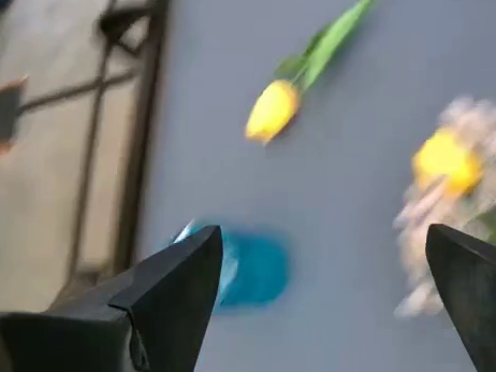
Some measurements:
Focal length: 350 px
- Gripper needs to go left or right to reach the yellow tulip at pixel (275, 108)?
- left
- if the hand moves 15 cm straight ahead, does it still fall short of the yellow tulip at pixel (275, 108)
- yes
